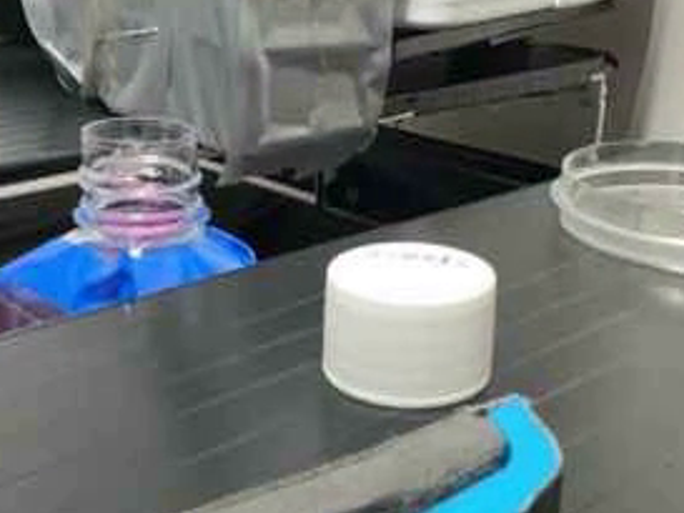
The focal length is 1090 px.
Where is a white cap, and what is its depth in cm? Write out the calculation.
Position in the image: (409, 324)
Edge pixels: (321, 321), (494, 329)
Apparent size = √((494 − 321)² + (329 − 321)²) = 173 px
Actual size ≈ 3.9 cm
Distance = focal length × actual size / apparent size = 1090 × 3.9 / 173 = 24.6 cm
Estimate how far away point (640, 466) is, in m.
0.219
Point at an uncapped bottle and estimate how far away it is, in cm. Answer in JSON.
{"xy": [129, 241], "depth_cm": 31.5}
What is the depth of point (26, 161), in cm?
41.1
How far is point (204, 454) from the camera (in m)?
0.218
